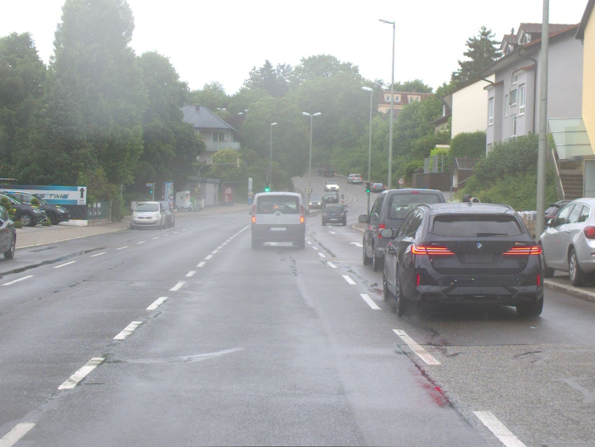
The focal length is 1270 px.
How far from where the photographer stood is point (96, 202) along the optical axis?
71575 millimetres

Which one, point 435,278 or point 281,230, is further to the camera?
point 281,230

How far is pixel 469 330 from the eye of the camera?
51.3 ft

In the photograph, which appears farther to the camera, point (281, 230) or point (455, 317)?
point (281, 230)

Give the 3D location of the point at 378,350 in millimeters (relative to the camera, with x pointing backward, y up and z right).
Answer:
(-13534, -1334, 855)

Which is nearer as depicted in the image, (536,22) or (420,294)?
(420,294)

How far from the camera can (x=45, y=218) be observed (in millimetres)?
61959

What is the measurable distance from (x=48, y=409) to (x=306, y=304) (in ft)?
32.5

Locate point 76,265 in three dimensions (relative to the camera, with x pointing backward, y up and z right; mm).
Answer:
(-30332, -981, -5279)

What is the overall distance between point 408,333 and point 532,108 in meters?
56.2

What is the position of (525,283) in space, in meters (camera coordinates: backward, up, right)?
(-15.71, -0.73, 2.80)

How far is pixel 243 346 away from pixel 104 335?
2.17m

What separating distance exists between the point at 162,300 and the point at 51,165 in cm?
5468

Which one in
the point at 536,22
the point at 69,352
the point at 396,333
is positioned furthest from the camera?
the point at 536,22

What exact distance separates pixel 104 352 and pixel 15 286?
10.7 meters

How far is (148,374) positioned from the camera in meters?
11.4

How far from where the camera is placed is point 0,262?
31.3m

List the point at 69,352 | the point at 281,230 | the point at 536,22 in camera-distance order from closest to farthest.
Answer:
the point at 69,352 → the point at 281,230 → the point at 536,22

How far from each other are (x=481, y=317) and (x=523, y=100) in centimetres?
5980

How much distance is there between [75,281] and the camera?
81.7ft

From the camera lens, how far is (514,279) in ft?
51.2

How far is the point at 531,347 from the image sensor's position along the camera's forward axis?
13.6 meters

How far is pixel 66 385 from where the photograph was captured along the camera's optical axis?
1080 centimetres
